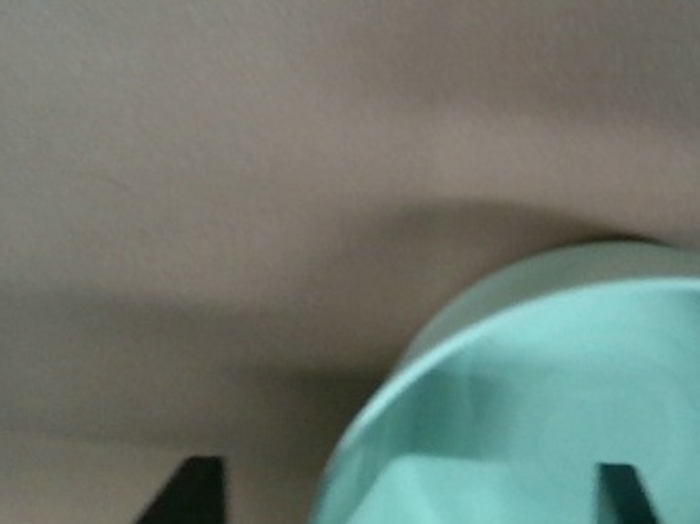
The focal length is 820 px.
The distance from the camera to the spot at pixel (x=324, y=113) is 0.162 meters.
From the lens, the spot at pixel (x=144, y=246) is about 0.178 meters away.
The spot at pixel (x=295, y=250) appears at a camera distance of 0.174 meters.
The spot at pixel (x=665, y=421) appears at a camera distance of 0.179 meters.
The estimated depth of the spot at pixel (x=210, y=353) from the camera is 0.187 meters.
